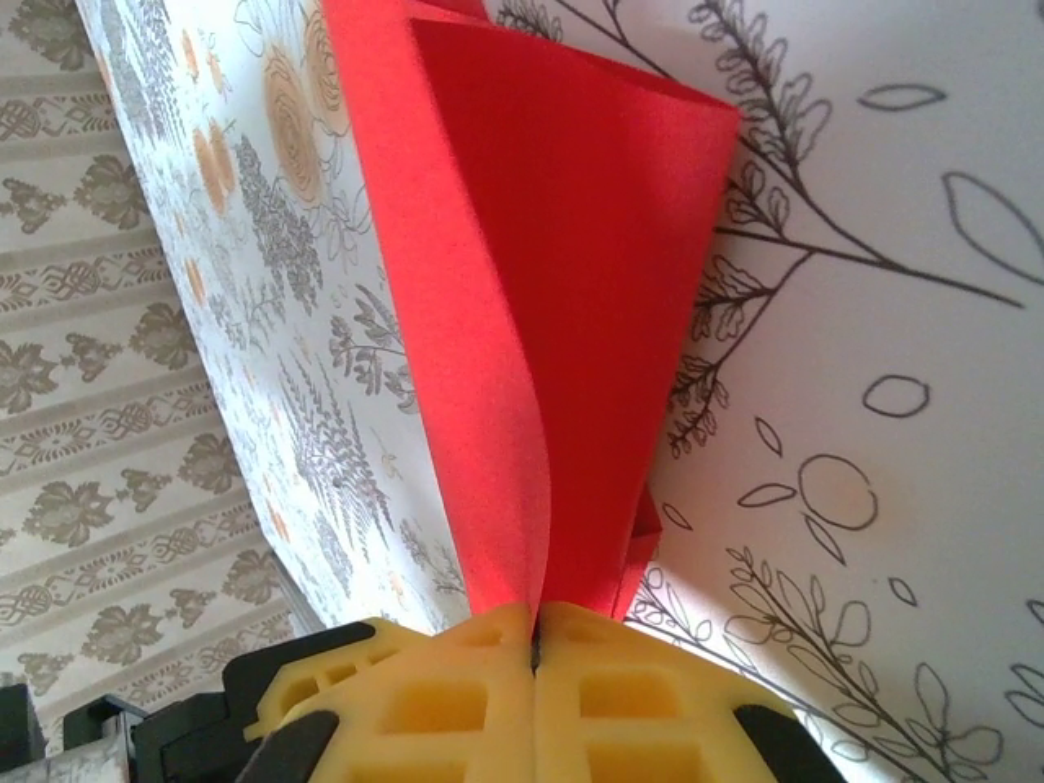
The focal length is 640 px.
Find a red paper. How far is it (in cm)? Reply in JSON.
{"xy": [545, 178], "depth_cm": 7.3}
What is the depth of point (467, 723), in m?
0.072
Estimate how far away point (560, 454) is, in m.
0.085
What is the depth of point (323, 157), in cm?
16.6
